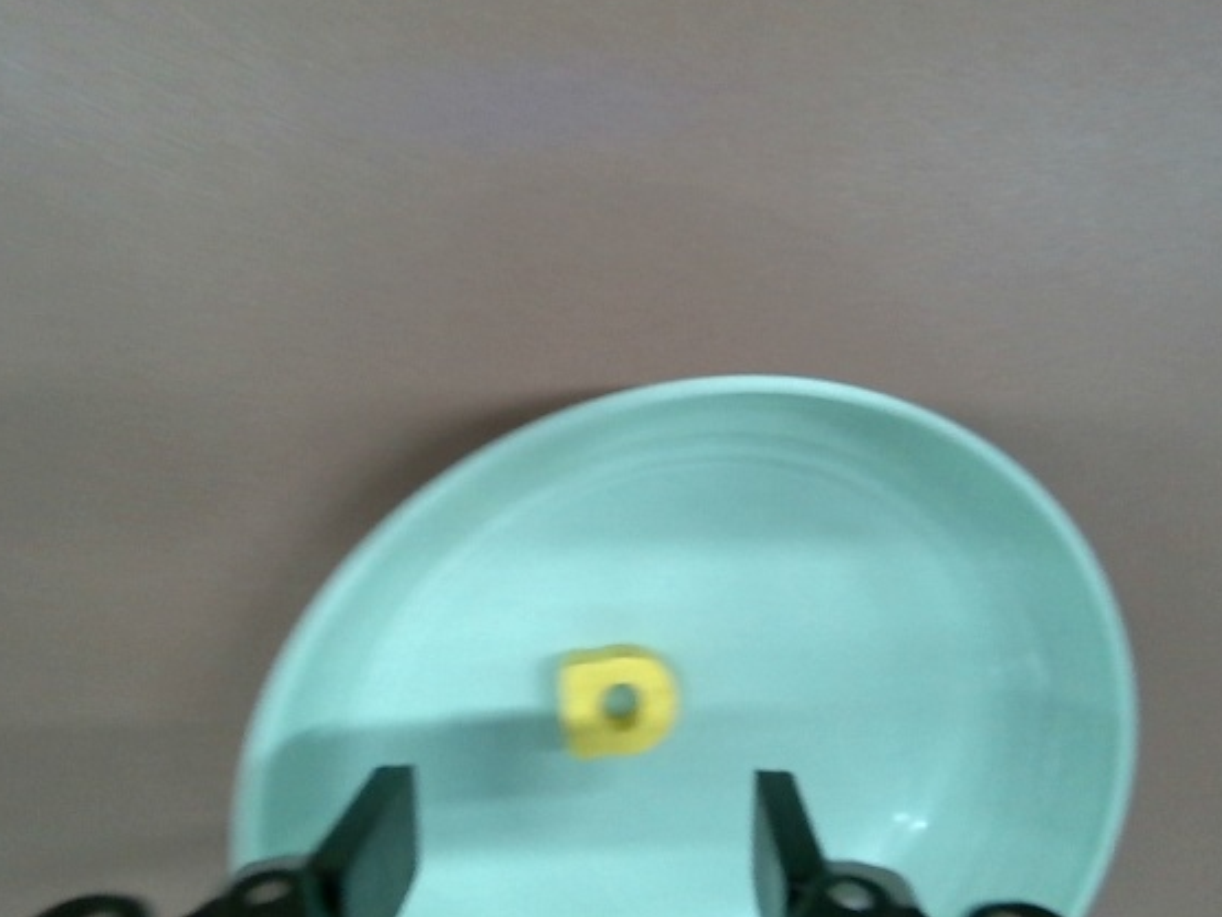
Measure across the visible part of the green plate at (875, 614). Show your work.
Actual span ≈ 18.7 cm
Edges: (234, 834), (1103, 580)
Span in the image = √((1103 − 234)² + (834 − 580)²) = 905 px
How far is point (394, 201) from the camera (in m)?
0.166
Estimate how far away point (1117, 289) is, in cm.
19.9
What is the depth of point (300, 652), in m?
0.161
